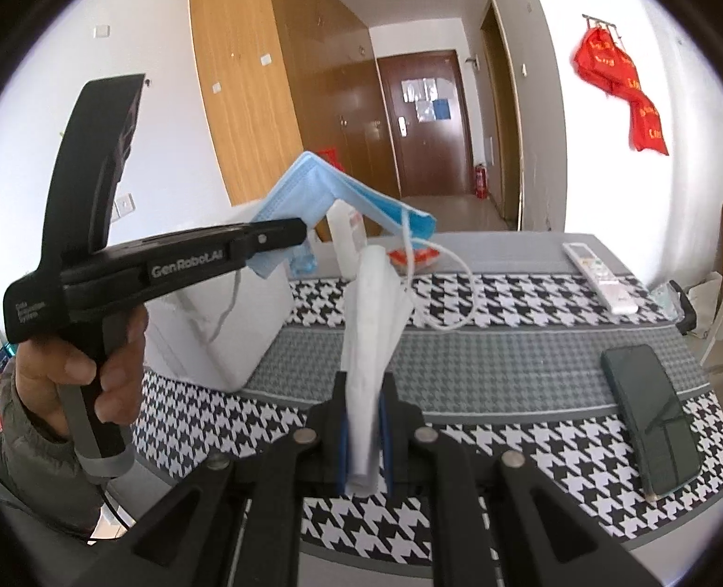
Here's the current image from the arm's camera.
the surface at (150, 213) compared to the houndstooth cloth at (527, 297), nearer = houndstooth cloth at (527, 297)
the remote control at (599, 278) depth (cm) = 28.4
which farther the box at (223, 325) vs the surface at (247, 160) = surface at (247, 160)
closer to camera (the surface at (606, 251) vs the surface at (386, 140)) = surface at (606, 251)
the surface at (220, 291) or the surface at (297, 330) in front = surface at (220, 291)
